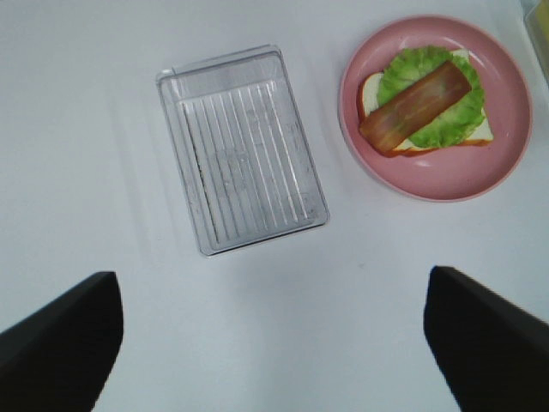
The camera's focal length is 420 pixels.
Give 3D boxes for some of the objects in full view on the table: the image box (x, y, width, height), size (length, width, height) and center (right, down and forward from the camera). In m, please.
1. clear plastic tray: [157, 45, 172, 210]; [0.189, 0.143, 0.047]; [-0.033, -0.059, 0.446] m
2. pink plate: [339, 15, 193, 187]; [0.206, 0.194, 0.031]; [0.176, -0.110, 0.470] m

